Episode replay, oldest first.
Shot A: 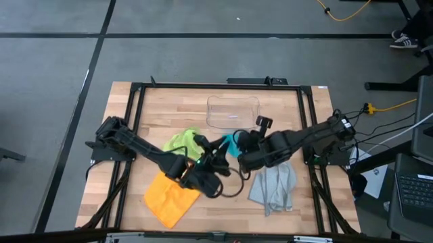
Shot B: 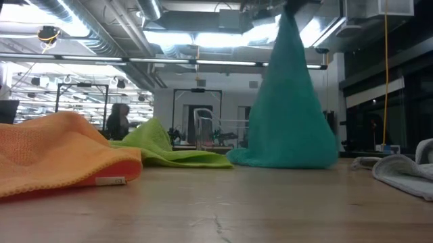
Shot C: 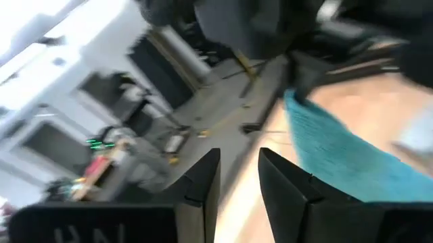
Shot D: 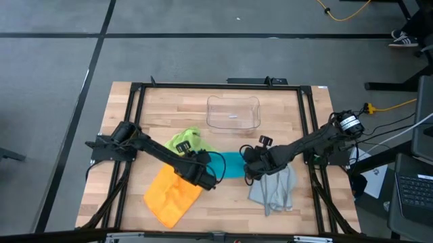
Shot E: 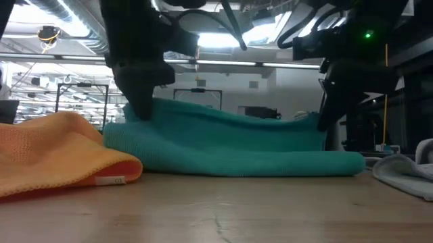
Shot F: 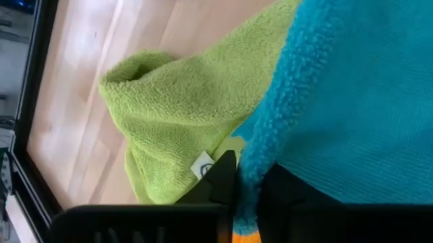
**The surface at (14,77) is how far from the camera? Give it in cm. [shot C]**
311 cm

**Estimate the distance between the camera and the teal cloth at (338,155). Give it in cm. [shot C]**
20 cm

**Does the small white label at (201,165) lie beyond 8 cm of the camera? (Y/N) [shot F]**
Y

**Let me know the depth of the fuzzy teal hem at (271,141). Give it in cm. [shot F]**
8 cm

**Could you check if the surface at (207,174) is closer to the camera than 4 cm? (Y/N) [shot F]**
N

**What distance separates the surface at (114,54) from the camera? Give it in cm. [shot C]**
381 cm

